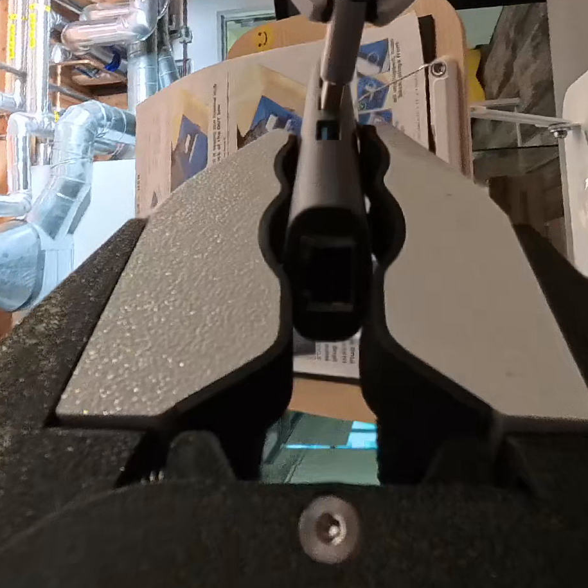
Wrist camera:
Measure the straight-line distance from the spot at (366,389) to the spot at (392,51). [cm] 35.5 cm.
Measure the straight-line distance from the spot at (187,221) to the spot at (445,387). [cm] 5.3 cm.
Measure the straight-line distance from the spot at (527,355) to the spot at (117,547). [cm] 5.3 cm.
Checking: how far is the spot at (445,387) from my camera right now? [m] 0.070 m.
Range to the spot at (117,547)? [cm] 5.6 cm.
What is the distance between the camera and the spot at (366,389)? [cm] 8.3 cm.
